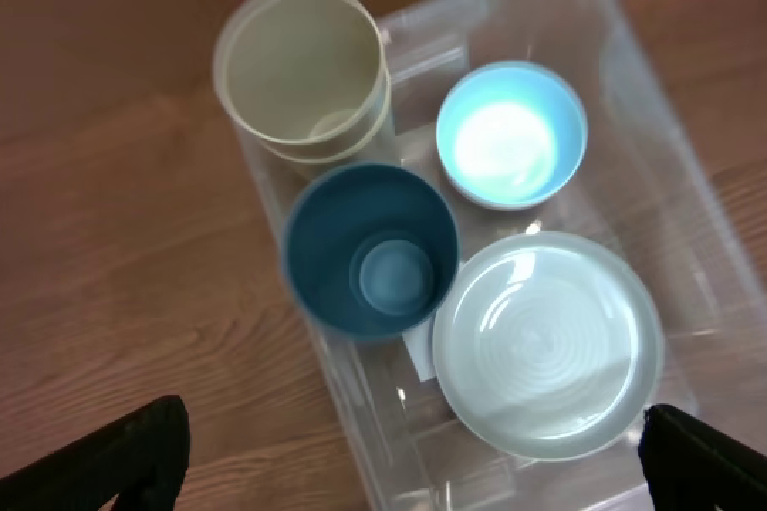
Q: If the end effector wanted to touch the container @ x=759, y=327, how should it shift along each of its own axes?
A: 11.9 in to the right; 6.4 in down; 10.5 in forward
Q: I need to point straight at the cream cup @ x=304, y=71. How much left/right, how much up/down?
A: 3.0 in to the left; 1.9 in up
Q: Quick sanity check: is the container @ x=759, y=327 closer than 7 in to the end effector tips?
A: No
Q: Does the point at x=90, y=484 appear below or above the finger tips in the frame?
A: Below
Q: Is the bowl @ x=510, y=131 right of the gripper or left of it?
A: Right
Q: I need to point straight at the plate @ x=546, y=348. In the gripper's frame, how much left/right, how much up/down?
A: 4.3 in to the right; 6.9 in down
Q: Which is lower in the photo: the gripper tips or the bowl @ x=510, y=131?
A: The gripper tips
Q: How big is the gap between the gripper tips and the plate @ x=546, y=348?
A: Roughly 12.9 in
